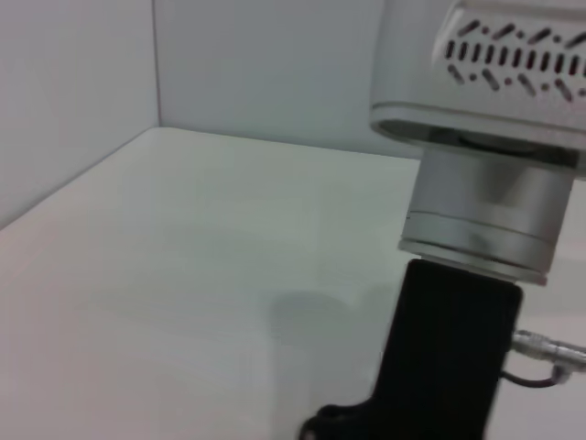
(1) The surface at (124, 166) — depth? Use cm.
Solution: 65.6 centimeters
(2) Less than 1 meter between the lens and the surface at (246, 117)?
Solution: yes
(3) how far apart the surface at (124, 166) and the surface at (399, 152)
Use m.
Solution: 0.355 meters
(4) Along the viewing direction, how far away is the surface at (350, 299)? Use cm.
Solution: 44.9 centimeters
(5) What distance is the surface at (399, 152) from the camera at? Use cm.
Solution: 74.8 centimeters
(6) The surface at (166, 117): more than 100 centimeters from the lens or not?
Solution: no
